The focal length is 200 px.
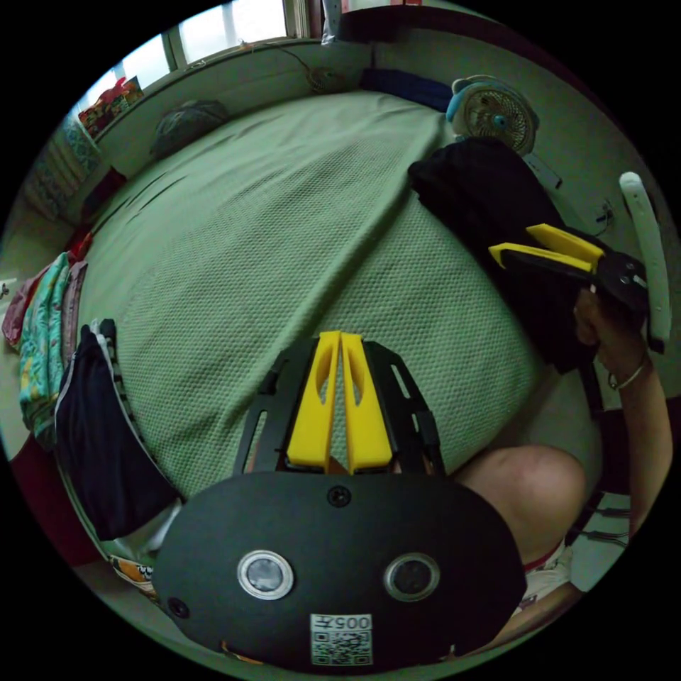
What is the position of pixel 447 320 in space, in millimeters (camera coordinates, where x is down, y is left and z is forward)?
(-40, -157, 275)

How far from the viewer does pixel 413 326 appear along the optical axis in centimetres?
27.0

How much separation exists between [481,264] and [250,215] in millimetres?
439

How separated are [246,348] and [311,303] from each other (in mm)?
113

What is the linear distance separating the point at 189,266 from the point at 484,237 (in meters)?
0.510

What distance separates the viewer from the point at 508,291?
25.2 centimetres

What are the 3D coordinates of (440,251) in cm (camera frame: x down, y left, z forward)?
(-16.3, -16.7, 29.5)

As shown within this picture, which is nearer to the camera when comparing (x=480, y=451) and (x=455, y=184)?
(x=455, y=184)

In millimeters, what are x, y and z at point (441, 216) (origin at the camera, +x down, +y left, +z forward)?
(-238, -179, 292)

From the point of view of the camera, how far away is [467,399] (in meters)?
0.248

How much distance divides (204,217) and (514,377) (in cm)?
68.1

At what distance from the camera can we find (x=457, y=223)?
26.7cm

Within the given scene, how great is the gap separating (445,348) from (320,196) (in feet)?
1.193

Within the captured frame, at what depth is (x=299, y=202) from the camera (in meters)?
0.324

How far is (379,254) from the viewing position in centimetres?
29.5

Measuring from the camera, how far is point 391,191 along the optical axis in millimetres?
308

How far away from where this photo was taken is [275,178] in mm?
339

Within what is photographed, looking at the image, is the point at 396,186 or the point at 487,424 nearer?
the point at 487,424

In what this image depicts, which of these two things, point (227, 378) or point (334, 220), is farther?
point (334, 220)

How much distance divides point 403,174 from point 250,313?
0.409 meters

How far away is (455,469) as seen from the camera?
247mm
